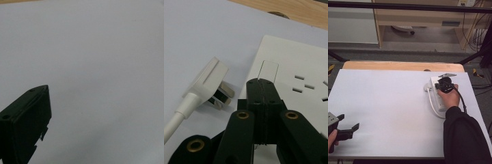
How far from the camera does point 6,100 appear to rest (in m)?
0.18

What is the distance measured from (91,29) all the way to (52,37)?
7.9cm

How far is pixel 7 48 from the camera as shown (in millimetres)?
251

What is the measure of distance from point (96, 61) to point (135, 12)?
21.6cm

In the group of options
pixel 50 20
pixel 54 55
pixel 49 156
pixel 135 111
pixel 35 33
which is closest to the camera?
pixel 49 156

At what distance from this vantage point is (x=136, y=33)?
28.4cm

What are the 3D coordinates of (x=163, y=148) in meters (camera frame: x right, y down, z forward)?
(0.081, 0.066, 0.137)

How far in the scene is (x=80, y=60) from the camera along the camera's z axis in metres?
0.23

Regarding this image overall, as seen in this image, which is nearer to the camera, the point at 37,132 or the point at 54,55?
the point at 37,132

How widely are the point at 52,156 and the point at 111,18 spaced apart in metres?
0.29

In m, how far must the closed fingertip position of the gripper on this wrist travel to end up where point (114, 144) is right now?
0.06

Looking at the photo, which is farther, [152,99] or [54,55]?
[54,55]

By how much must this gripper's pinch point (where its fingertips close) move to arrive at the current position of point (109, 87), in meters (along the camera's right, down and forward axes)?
(0.013, 0.000, 0.081)

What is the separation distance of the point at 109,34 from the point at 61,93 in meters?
0.16

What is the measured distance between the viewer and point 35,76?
20.9 centimetres

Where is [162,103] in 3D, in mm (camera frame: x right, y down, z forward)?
(99, 27, 172)

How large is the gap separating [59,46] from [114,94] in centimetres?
12.8

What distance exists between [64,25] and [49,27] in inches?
1.15

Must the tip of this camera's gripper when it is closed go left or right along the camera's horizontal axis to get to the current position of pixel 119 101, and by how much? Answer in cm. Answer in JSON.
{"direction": "right", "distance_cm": 2.2}

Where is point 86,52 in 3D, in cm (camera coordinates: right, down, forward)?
(0.8, -4.7, 24.3)

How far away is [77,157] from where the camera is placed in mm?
137

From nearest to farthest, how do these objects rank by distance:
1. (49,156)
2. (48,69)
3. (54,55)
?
(49,156) < (48,69) < (54,55)

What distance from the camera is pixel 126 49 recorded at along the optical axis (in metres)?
0.25

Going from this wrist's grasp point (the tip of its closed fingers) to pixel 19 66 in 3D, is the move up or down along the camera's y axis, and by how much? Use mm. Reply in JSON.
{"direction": "up", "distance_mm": 29}

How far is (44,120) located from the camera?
0.283ft

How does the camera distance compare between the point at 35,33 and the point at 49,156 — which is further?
the point at 35,33

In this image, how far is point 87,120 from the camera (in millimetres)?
162
